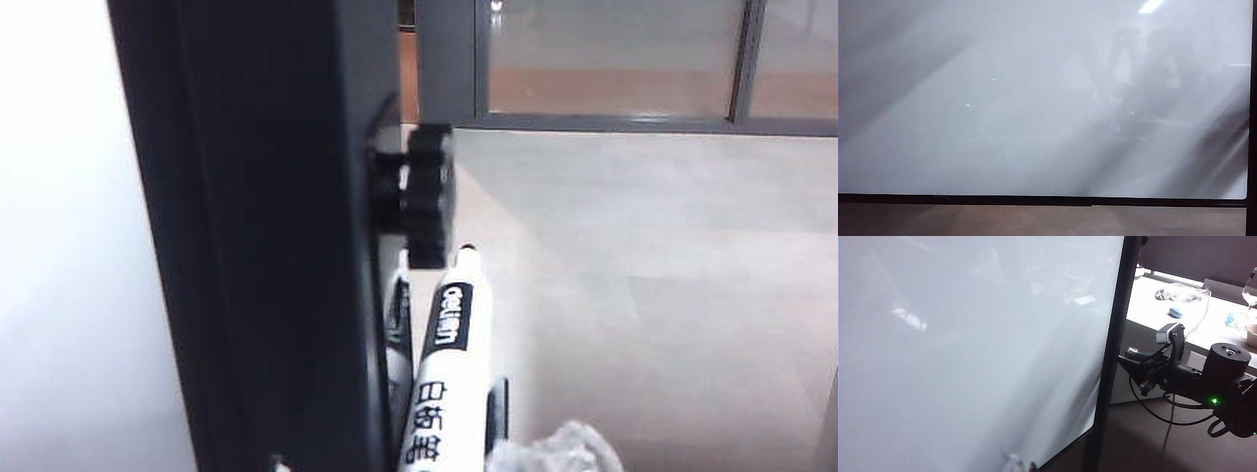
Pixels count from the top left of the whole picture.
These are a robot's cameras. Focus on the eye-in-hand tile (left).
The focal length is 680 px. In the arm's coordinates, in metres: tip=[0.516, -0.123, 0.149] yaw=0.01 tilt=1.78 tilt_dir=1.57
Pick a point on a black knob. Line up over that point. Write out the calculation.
Black knob: pixel (419, 193)
Going straight down, the gripper lands at: (392, 465)
Error right in the image: about 0.004 m
Error up in the image: about 0.010 m
Image right, in the arm's axes = (cos(yaw), sin(yaw)) = (cos(0.01), sin(0.01)) = (1.000, 0.010)
Image up, in the arm's axes = (-sin(yaw), cos(yaw)) = (-0.010, 1.000)
Move = error right * image right + error up * image up = 0.004 * (1.000, 0.010) + 0.010 * (-0.010, 1.000) = (0.004, 0.010) m
Target = tip + move = (0.516, -0.123) + (0.004, 0.010) = (0.520, -0.113) m
Length of the move = sqrt(0.004^2 + 0.010^2) = 0.011 m
Lined up before moving (within 0.02 m)? 0.011 < 0.02, so yes
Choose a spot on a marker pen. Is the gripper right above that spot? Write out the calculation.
Marker pen: pixel (445, 399)
Going straight down, the gripper lands at: (392, 465)
Error right in the image: about 0.007 m
Error up in the image: about 0.023 m
Image right, in the arm's axes = (cos(yaw), sin(yaw)) = (cos(0.01), sin(0.01)) = (1.000, 0.010)
Image up, in the arm's axes = (-sin(yaw), cos(yaw)) = (-0.010, 1.000)
Move = error right * image right + error up * image up = 0.007 * (1.000, 0.010) + 0.023 * (-0.010, 1.000) = (0.007, 0.023) m
Target = tip + move = (0.516, -0.123) + (0.007, 0.023) = (0.523, -0.100) m
Length of the move = sqrt(0.007^2 + 0.023^2) = 0.024 m
Lined up (within 0.02 m)? 0.024 >= 0.02, so no
